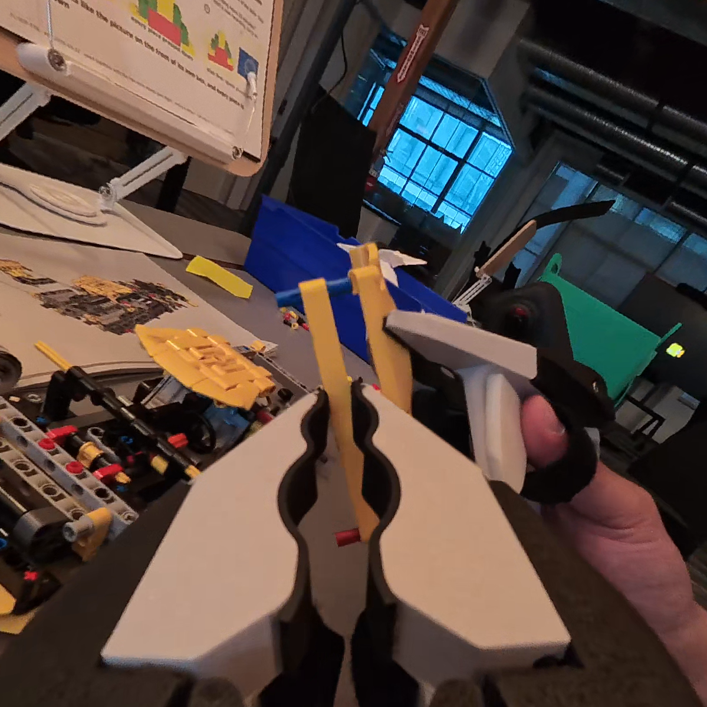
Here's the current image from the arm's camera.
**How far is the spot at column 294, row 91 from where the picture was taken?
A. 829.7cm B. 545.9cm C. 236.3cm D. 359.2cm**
B. 545.9cm

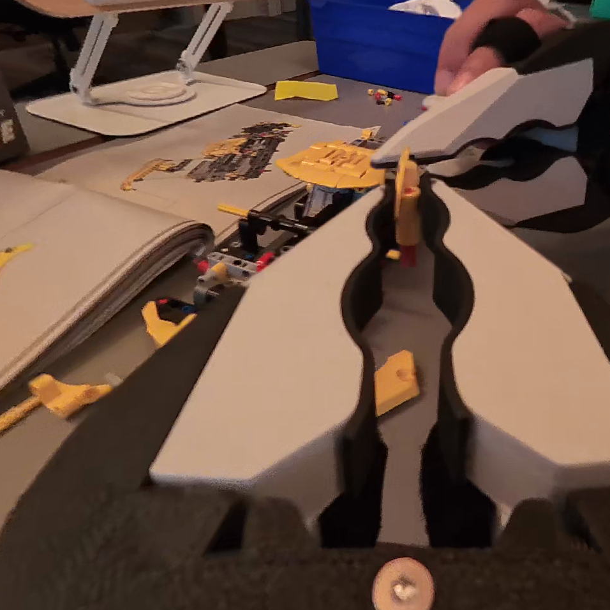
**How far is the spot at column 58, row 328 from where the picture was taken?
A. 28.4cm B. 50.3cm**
A. 28.4cm

